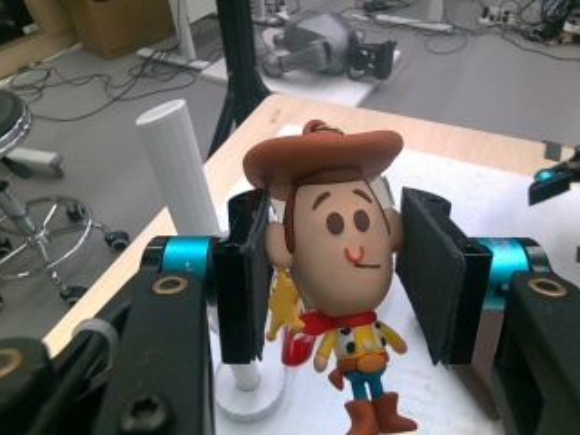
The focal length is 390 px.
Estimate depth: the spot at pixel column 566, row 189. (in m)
0.357 m

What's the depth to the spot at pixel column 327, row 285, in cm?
9.0 cm

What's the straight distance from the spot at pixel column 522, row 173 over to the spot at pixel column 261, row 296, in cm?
54.8 cm

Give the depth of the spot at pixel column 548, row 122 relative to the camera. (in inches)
64.9 in

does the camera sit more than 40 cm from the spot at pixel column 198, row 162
no

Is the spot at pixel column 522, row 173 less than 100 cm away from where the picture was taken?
yes

